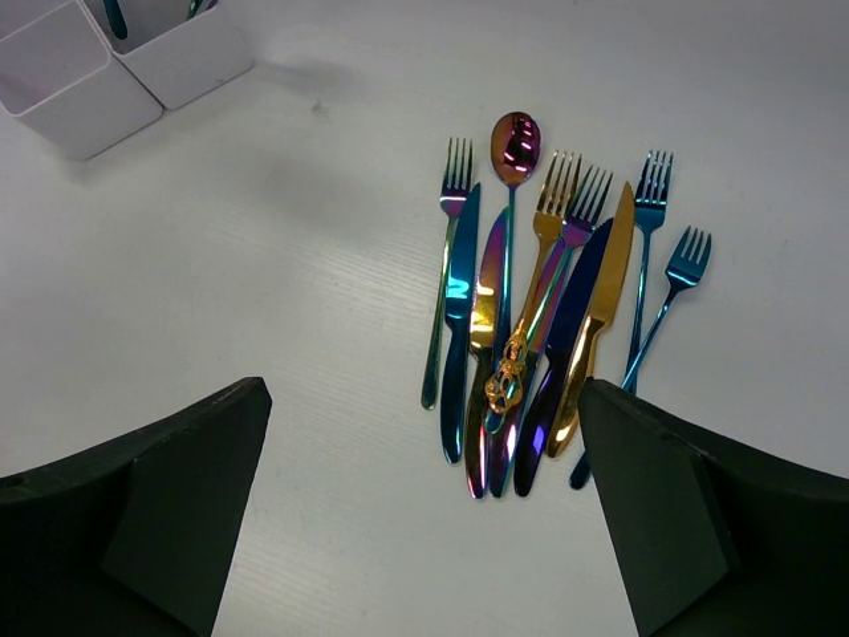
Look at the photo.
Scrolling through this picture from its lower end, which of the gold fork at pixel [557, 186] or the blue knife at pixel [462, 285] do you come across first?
the blue knife
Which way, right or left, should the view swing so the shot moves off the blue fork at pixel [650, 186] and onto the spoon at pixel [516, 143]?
left
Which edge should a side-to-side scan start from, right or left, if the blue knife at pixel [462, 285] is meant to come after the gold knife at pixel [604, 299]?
right
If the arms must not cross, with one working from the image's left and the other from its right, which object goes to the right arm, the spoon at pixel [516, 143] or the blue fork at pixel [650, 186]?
the blue fork
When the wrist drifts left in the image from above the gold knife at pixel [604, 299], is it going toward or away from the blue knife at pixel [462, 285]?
toward
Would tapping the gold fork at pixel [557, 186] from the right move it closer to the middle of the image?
yes
